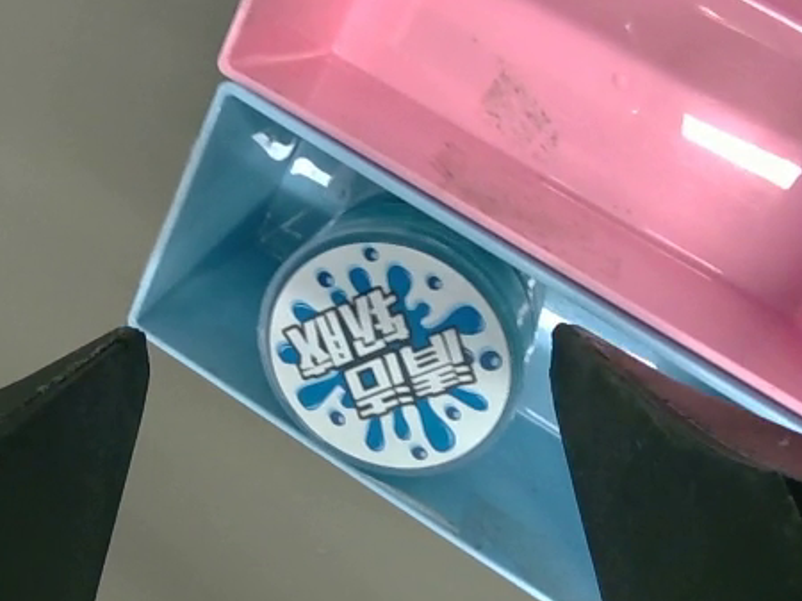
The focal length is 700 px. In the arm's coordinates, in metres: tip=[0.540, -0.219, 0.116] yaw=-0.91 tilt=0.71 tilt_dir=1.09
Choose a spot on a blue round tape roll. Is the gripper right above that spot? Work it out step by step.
Blue round tape roll: pixel (396, 329)
Where the gripper would land: (363, 326)
Error right in the picture ~ 0.008 m
Error up in the picture ~ 0.000 m
Picture right, in the arm's axes = (cos(yaw), sin(yaw)) = (cos(-0.91), sin(-0.91)) = (0.614, -0.790)
Picture up, in the arm's axes = (-sin(yaw), cos(yaw)) = (0.790, 0.614)
Move = error right * picture right + error up * picture up = 0.008 * (0.614, -0.790) + 0.000 * (0.790, 0.614) = (0.005, -0.006) m
Target = tip + move = (0.540, -0.219) + (0.005, -0.006) = (0.545, -0.225) m
Length of the move = sqrt(0.005**2 + (-0.006)**2) = 0.008 m
Lined up (within 0.02 m)? 0.008 < 0.02, so yes
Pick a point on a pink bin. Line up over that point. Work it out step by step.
Pink bin: pixel (626, 70)
Where the gripper would land: (363, 326)
Error right in the picture ~ 0.053 m
Error up in the picture ~ 0.058 m
Picture right, in the arm's axes = (cos(yaw), sin(yaw)) = (cos(-0.91), sin(-0.91)) = (0.614, -0.790)
Picture up, in the arm's axes = (-sin(yaw), cos(yaw)) = (0.790, 0.614)
Move = error right * picture right + error up * picture up = 0.053 * (0.614, -0.790) + 0.058 * (0.790, 0.614) = (0.078, -0.006) m
Target = tip + move = (0.540, -0.219) + (0.078, -0.006) = (0.618, -0.225) m
Length of the move = sqrt(0.078**2 + (-0.006)**2) = 0.078 m
Lined up before the move (within 0.02 m)? 0.078 >= 0.02, so no
